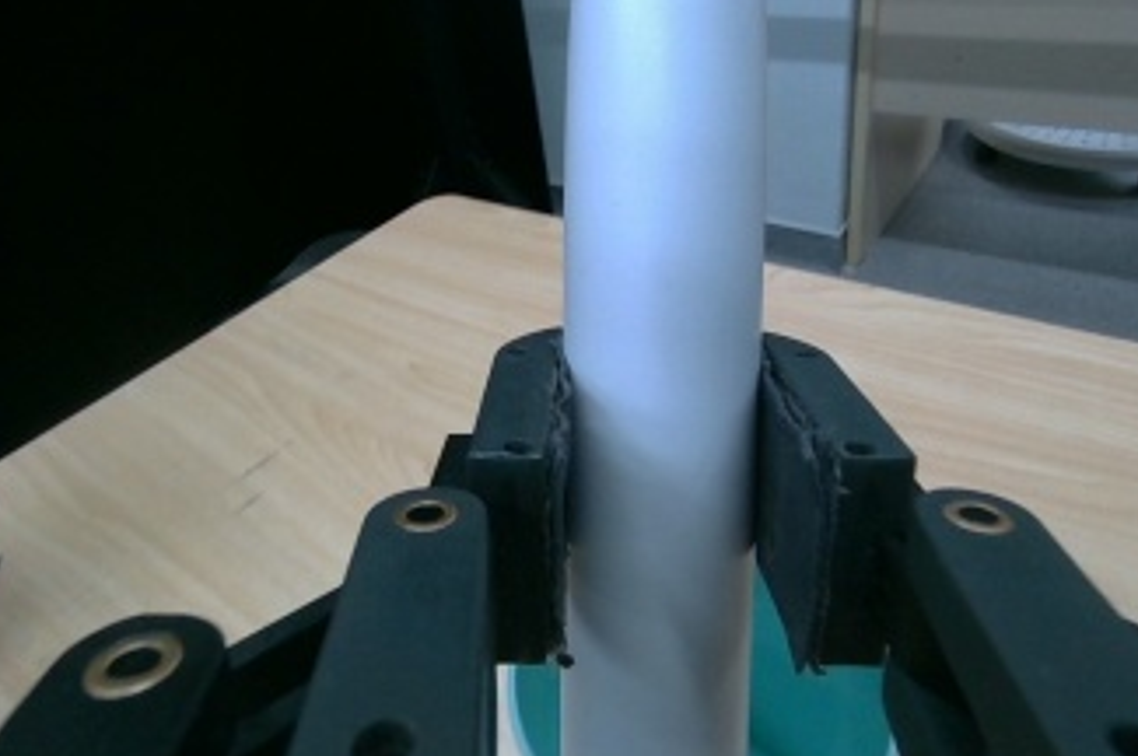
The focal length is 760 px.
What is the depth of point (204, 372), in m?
0.47
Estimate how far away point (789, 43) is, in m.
1.40
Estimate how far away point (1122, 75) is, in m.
1.15
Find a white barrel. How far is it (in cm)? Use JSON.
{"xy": [667, 82], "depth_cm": 8.4}
